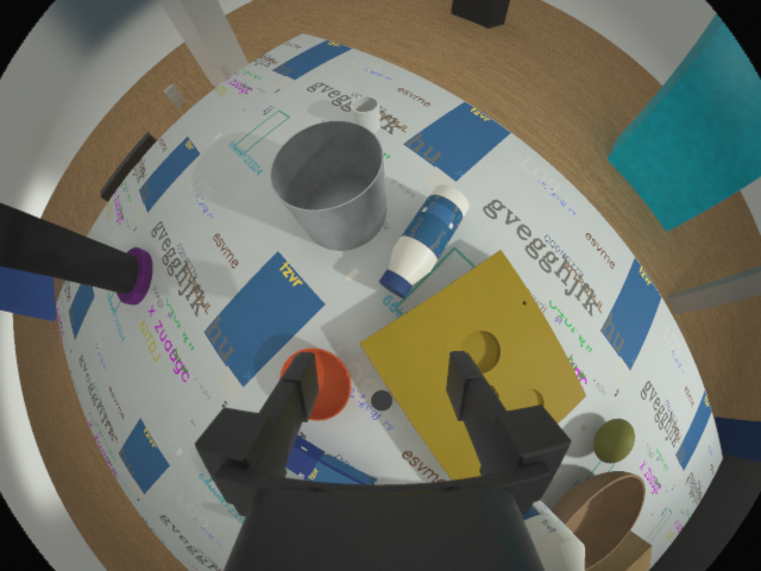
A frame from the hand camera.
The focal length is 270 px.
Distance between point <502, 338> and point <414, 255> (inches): 4.5 inches
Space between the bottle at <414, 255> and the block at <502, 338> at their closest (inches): 0.5 inches
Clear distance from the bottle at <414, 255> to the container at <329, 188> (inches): 1.1 inches
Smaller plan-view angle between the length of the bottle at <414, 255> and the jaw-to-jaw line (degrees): 56 deg
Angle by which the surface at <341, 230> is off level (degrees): 90 deg
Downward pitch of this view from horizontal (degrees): 78 deg
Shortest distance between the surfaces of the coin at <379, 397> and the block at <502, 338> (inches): 0.2 inches
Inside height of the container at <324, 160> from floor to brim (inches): 3.6 inches
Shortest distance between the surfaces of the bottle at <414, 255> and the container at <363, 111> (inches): 5.0 inches
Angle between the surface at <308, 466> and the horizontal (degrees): 0 deg
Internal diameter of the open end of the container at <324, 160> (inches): 3.8 inches
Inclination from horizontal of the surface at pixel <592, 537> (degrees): 57 deg
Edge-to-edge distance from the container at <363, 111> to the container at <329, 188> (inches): 2.8 inches
